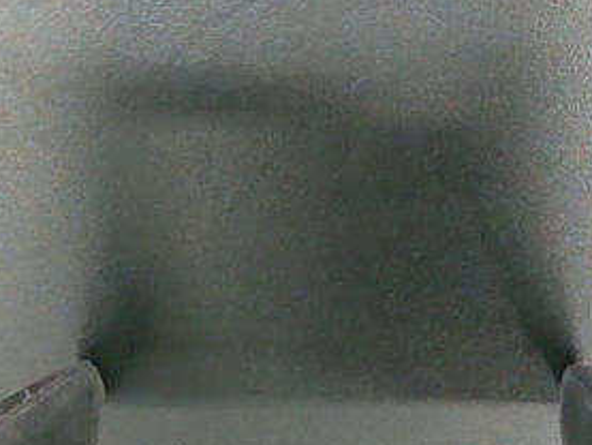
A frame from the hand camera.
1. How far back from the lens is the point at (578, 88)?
~12.1 cm
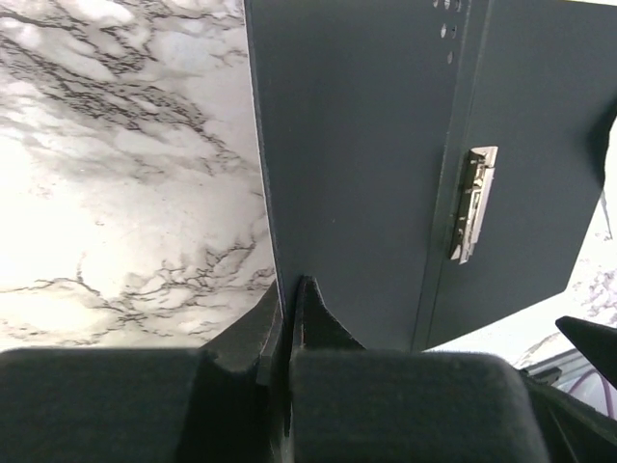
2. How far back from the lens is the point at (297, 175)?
~21.3 cm
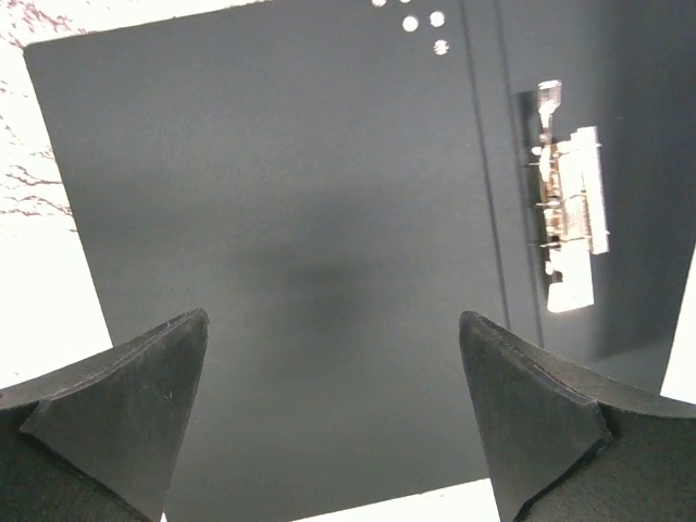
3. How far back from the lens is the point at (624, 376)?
~27.6 cm
